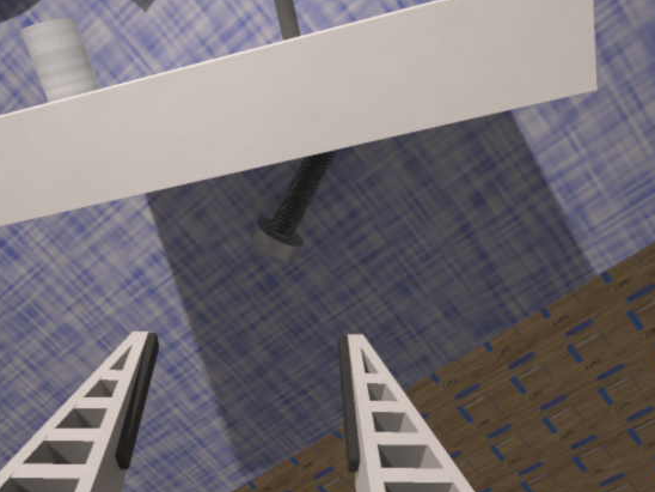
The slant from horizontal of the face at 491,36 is 0°.
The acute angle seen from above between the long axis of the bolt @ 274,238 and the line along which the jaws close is 65°.
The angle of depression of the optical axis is 69°.
